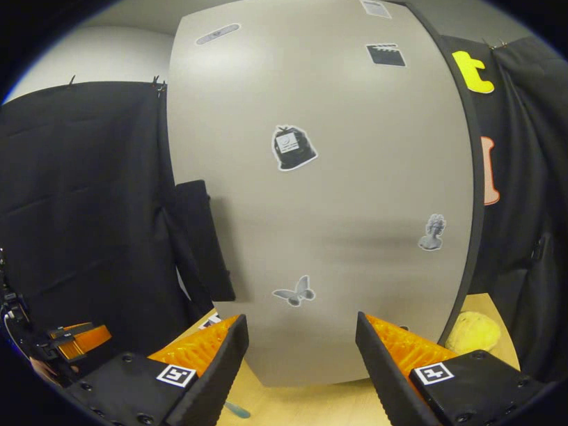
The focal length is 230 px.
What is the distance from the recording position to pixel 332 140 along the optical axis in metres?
0.234

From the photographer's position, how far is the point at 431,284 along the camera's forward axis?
0.255m

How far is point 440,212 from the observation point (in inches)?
8.97

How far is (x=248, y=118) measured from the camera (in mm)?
244

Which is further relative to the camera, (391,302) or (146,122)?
(146,122)

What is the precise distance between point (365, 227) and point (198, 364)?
0.231 m

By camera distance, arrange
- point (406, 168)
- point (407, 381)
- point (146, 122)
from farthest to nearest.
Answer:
point (146, 122) > point (406, 168) > point (407, 381)

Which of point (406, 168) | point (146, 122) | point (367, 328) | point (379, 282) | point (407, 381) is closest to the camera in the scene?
point (407, 381)

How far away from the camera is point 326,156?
0.786 feet

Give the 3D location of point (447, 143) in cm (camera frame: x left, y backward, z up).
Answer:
(-19.3, -20.3, 9.9)

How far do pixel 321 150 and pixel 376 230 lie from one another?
4.87 inches

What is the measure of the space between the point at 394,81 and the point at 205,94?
236mm

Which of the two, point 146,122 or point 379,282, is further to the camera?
point 146,122

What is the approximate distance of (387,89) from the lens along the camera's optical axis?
0.202 m

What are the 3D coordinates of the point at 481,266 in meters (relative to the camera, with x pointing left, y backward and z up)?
(-0.861, -0.666, -0.256)

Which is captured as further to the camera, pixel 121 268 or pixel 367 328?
pixel 121 268

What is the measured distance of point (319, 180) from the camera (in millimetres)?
248

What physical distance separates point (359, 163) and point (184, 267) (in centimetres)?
79.2

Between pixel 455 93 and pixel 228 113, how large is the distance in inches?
11.48

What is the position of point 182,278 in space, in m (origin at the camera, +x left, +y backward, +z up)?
(0.418, -0.803, -0.294)

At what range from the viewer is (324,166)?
0.243m

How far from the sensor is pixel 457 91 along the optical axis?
0.178 meters

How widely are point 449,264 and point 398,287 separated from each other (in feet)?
0.276
